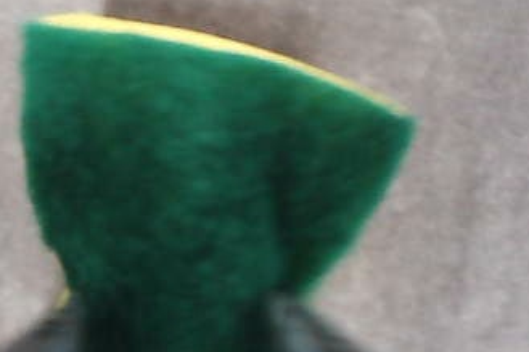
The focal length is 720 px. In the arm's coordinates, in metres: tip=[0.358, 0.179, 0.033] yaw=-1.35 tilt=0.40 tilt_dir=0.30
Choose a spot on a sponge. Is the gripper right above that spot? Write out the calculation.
Sponge: pixel (208, 169)
Spot straight below the gripper: (179, 314)
Error right in the picture ≈ 0.005 m
Error up in the picture ≈ 0.027 m
Picture right, in the arm's axes = (cos(yaw), sin(yaw)) = (cos(-1.35), sin(-1.35)) = (0.219, -0.976)
Picture up, in the arm's axes = (-sin(yaw), cos(yaw)) = (0.976, 0.219)
Move = error right * picture right + error up * picture up = 0.005 * (0.219, -0.976) + 0.027 * (0.976, 0.219) = (0.027, 0.001) m
New position = tip + move = (0.358, 0.179) + (0.027, 0.001) = (0.385, 0.180) m
Length of the move = sqrt(0.027^2 + 0.001^2) = 0.027 m
Lined up (within 0.02 m)? 0.027 >= 0.02, so no
